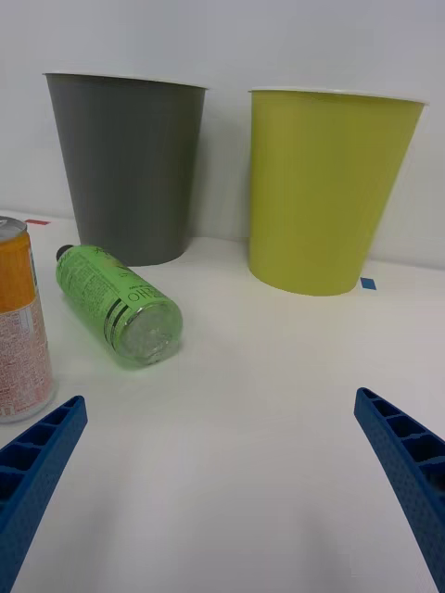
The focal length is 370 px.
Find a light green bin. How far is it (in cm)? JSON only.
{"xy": [324, 190], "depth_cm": 40.0}
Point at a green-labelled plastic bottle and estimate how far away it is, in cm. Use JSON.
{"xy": [116, 305], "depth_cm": 29.6}
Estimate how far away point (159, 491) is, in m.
0.217
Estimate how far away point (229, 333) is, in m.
0.377
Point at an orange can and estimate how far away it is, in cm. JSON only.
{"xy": [19, 319], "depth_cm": 22.1}
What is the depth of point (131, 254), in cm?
50.0
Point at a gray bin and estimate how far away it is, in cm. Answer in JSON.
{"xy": [129, 167], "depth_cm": 44.0}
